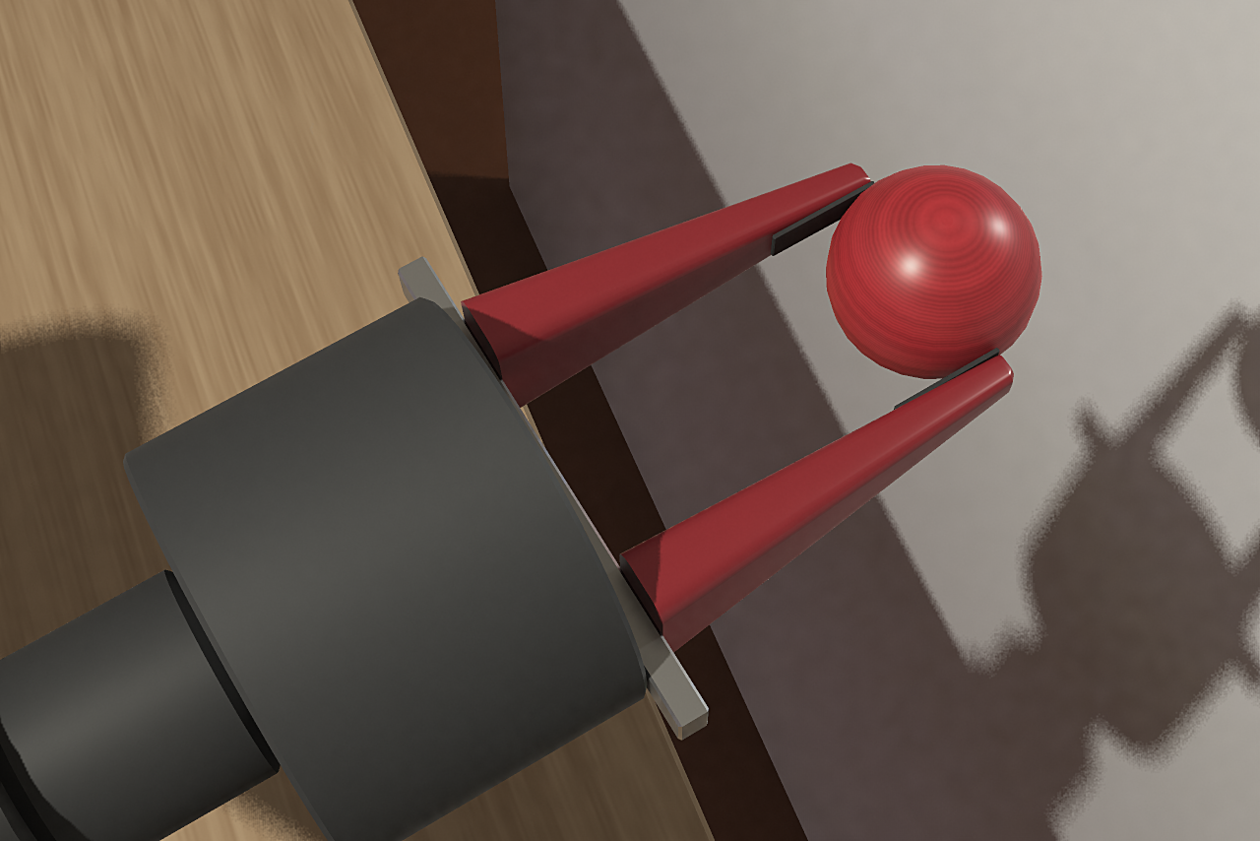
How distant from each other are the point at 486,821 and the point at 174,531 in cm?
33.1

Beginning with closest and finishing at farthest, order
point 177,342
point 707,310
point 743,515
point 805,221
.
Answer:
point 743,515, point 805,221, point 177,342, point 707,310

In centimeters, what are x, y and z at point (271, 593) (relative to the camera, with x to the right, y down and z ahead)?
(-5.5, 2.6, 29.4)

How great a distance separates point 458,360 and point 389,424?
0.016 metres

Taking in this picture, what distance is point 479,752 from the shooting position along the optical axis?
1.021ft

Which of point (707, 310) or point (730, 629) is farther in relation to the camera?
point (730, 629)

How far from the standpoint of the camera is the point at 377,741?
0.982 feet

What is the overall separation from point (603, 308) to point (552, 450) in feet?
4.301

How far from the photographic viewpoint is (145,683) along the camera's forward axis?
0.309 meters

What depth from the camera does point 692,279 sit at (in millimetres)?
354

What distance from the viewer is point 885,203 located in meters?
0.345

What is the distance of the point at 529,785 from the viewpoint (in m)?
0.616

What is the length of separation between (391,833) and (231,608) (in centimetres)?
5.1

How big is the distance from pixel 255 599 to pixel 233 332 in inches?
16.69

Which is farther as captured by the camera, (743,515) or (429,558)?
(743,515)

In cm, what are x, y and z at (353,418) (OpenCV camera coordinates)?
(-4.4, 0.0, 30.6)

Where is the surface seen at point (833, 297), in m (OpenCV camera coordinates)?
(0.038, -0.023, 0.354)

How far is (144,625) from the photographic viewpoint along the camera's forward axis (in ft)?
1.030

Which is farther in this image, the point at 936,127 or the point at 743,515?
the point at 936,127

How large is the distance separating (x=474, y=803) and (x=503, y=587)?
1.077 feet

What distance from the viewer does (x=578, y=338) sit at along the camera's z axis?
0.349 metres

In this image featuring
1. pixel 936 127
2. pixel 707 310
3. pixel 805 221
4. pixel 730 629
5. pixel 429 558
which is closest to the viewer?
pixel 429 558

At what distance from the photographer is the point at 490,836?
607mm
